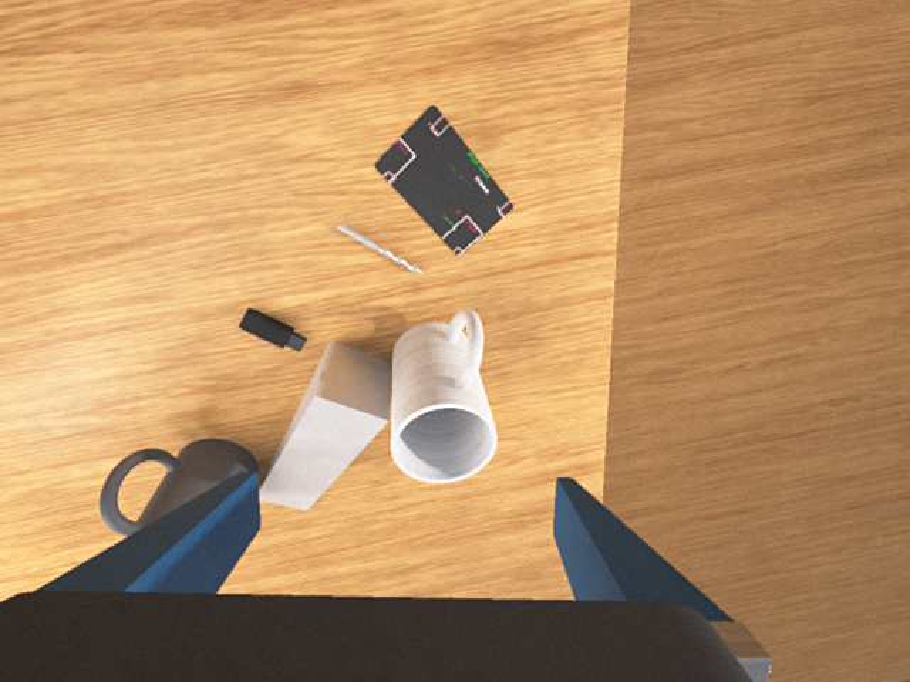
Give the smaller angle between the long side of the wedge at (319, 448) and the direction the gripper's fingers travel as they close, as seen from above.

About 62°.

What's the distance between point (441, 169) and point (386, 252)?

About 6.8 cm.

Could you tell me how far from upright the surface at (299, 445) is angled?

About 70°.

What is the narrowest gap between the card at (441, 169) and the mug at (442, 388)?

About 4.2 cm.

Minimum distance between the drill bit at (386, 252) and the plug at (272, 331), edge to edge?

About 8.6 cm.

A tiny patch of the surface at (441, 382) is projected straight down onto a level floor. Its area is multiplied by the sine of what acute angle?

About 0°.

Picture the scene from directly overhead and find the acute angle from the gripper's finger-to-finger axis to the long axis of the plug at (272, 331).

About 34°.

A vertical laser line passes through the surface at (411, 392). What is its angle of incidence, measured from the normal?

About 90°.

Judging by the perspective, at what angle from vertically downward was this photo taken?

About 31°.

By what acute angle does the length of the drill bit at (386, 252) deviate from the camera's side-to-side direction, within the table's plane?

About 34°.

